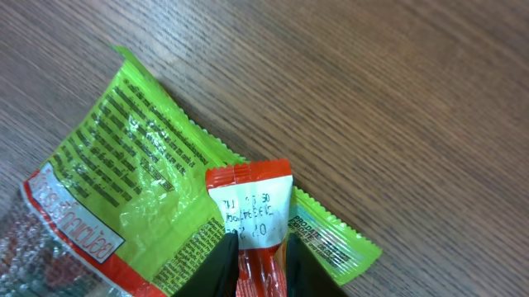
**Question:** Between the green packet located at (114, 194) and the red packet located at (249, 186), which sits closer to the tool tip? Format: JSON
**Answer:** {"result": "red packet"}

